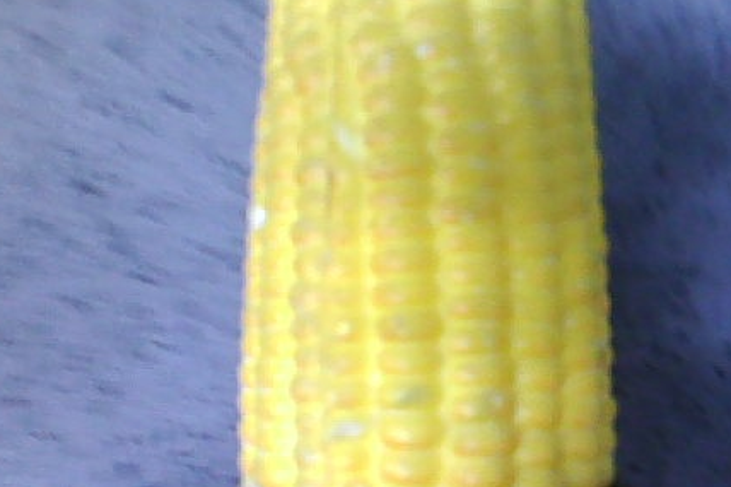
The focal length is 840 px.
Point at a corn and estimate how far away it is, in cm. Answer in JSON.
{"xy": [431, 407], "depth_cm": 8.5}
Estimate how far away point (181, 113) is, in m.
0.176
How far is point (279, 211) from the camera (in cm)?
9.7
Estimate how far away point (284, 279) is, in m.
0.095
